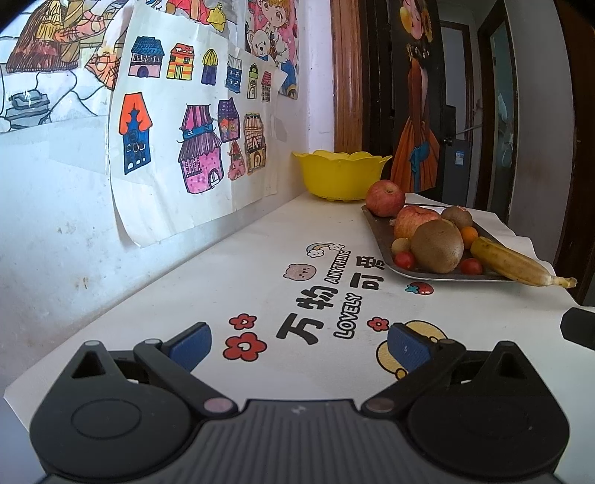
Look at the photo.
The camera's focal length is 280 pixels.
<question>Can you tell me whether the point at x=363, y=366 or the point at x=373, y=85 is closer to the camera?</question>
<answer>Closer: the point at x=363, y=366</answer>
<question>Of the point at x=467, y=293 and the point at x=471, y=207, which one is farther from the camera?</question>
<answer>It would be the point at x=471, y=207.</answer>
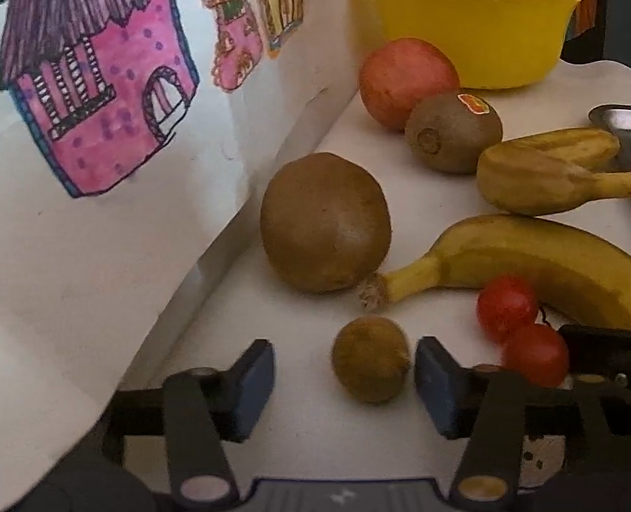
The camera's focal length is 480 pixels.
<question>Can you tell me whether the point at x=72, y=101 or the point at x=404, y=157 is closer to the camera?</question>
<answer>Closer: the point at x=72, y=101</answer>
<question>Of the point at x=69, y=4 and the point at x=474, y=189, which one is farther from the camera?</question>
<answer>It would be the point at x=474, y=189.</answer>
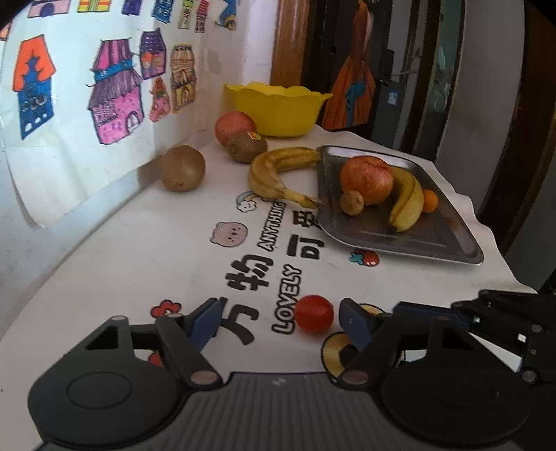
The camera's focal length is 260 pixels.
<question>Can you tell me whether the point at x=363, y=124 or the point at x=133, y=212 is closer to the camera?</question>
<answer>Closer: the point at x=133, y=212</answer>
<question>Of the point at x=127, y=241 and the point at x=414, y=189, which one is farther from the camera?</question>
<answer>It would be the point at x=414, y=189.</answer>
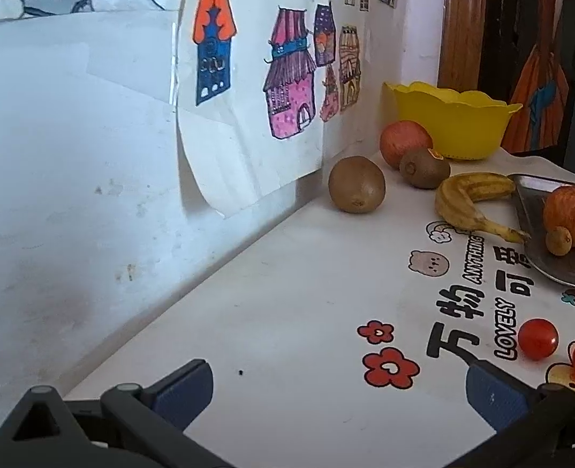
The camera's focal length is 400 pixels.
<question>Can you tell me whether the point at x=237, y=23 or the point at x=299, y=266 is closer to the camera?</question>
<answer>Closer: the point at x=237, y=23</answer>
<question>Of the point at x=38, y=26 and the point at x=280, y=425, which one is farther from the camera?</question>
<answer>It would be the point at x=280, y=425.</answer>
